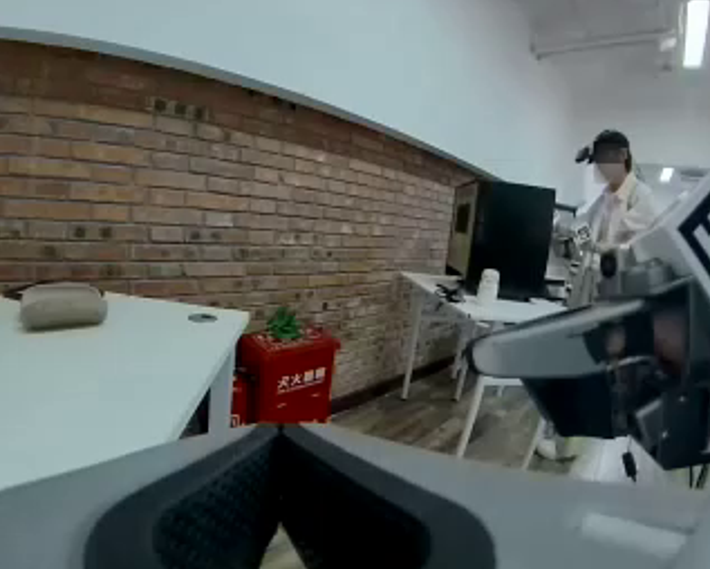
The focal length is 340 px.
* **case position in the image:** column 61, row 303
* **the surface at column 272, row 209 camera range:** 124 centimeters
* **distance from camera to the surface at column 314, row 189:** 138 centimeters
